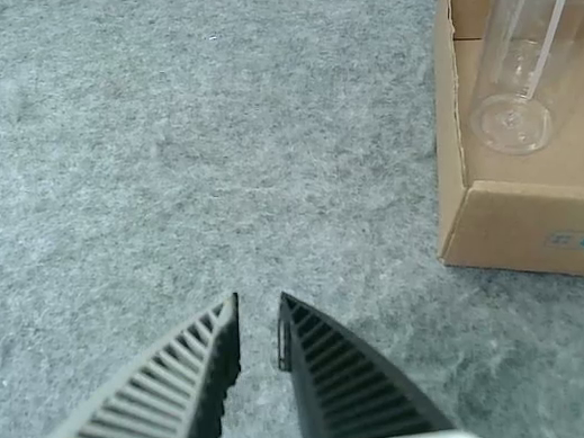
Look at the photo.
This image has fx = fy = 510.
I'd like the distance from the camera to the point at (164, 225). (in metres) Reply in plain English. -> The point at (164, 225) sits 0.245 m from the camera.
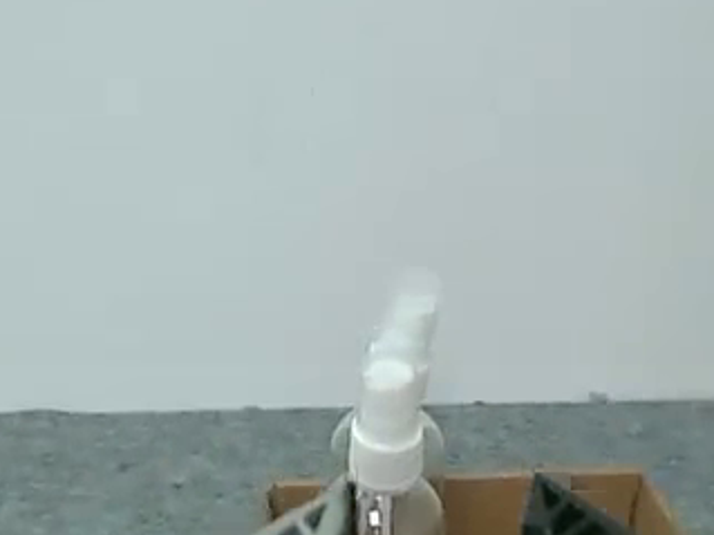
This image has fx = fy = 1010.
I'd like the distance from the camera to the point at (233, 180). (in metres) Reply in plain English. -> The point at (233, 180) sits 0.507 m from the camera.
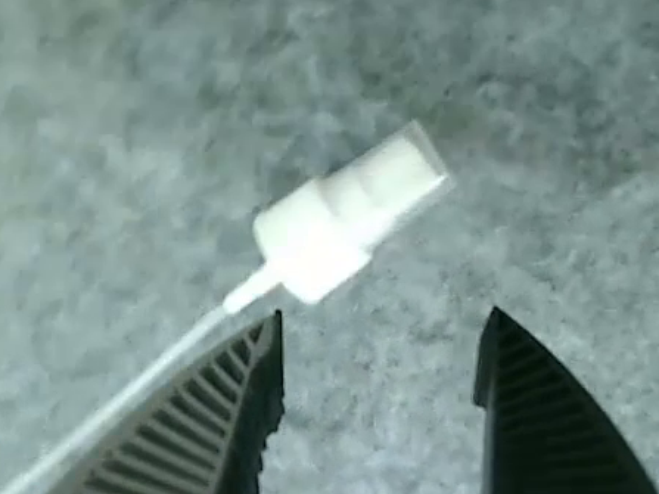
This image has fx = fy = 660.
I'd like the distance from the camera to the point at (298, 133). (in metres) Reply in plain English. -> The point at (298, 133) sits 0.154 m from the camera.
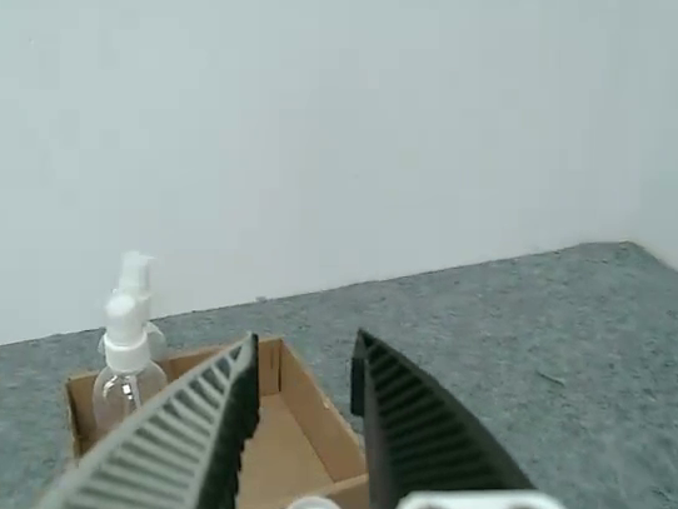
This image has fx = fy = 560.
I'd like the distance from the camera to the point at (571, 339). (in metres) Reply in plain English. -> The point at (571, 339) sits 0.559 m from the camera.
